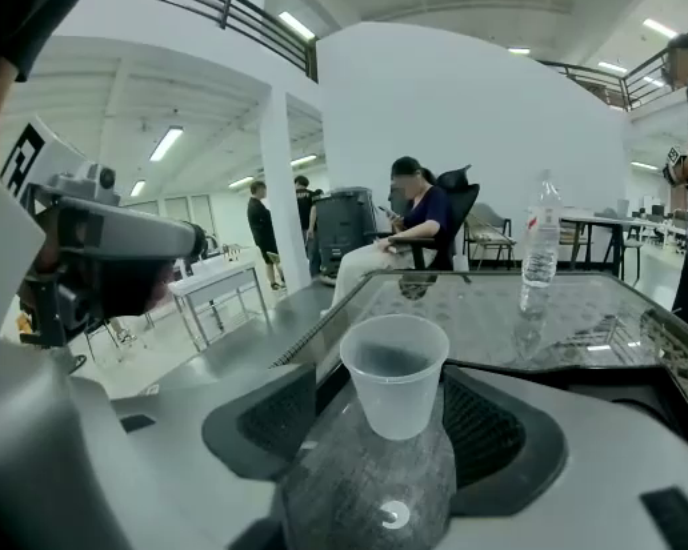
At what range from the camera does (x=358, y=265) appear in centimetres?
114.1

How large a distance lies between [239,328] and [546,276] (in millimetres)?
2056

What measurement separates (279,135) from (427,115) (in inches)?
66.16

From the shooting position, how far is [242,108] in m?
2.29

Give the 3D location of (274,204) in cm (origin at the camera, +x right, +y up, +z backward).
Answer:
(-77.1, 75.8, -210.1)

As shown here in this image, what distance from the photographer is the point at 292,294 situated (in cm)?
225.1

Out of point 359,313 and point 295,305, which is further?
point 295,305

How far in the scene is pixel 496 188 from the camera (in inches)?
68.49

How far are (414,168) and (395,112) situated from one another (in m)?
1.66

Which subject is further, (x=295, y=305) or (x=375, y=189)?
(x=375, y=189)

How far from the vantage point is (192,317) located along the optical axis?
1.38 meters

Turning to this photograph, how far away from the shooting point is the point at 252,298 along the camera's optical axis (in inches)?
92.16

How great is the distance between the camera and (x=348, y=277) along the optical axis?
116.5 centimetres

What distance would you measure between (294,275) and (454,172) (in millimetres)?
1868

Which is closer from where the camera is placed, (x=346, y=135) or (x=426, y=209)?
(x=426, y=209)

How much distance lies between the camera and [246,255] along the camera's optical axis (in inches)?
183.39

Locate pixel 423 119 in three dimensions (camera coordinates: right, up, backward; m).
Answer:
(0.866, 1.820, -1.856)
